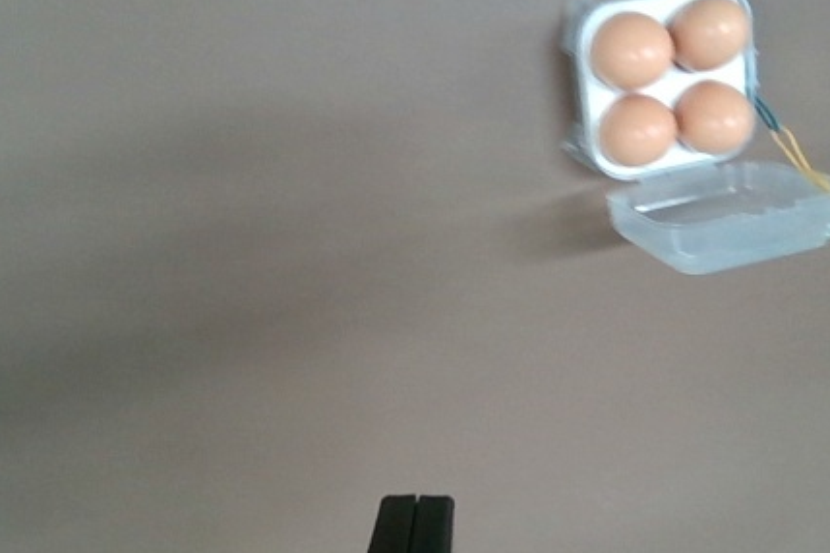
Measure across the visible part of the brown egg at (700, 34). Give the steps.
Actual span: about 4.0 cm
Edges: (673, 40), (749, 24)
Span in the image = sqrt((749 - 673)^2 + (40 - 24)^2) = 78 px
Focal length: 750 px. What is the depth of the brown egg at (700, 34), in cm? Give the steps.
Distance from the camera = focal length * actual span / span in the image = 750 * 4.0 / 78 = 38.5 cm
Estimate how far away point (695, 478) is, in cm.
57.0
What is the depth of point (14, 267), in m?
0.425
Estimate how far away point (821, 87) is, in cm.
48.2
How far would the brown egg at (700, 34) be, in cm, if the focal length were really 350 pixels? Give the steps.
Distance from the camera = focal length * actual span / span in the image = 350 * 4.0 / 78 = 17.9 cm
